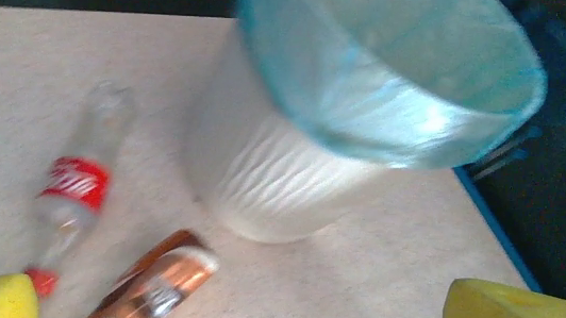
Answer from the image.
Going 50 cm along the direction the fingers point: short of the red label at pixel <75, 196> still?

No

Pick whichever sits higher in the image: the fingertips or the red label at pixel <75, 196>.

The red label at pixel <75, 196>

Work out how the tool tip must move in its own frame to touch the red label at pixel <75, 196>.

Left 15.4 cm, down 14.4 cm, forward 25.3 cm

